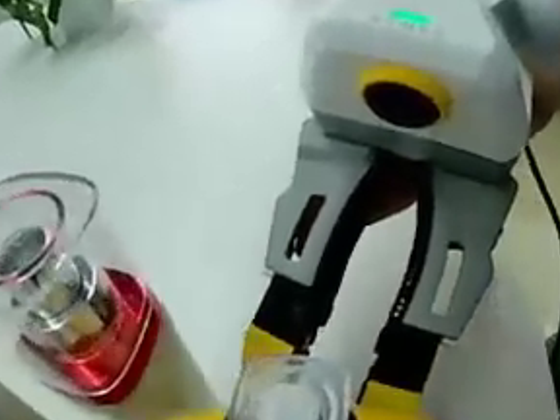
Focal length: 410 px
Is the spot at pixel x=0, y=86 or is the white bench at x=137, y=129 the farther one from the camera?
The spot at pixel x=0, y=86.

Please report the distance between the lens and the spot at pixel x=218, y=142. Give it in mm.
Roughly 379 millimeters from the viewpoint.

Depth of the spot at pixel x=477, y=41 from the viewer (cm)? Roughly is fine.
The depth is 9 centimeters.

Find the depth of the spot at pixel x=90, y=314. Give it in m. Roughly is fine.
I'd estimate 0.09 meters.

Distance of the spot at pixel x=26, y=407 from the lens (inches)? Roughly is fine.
Roughly 3 inches.

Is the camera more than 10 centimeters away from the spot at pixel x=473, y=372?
Yes.

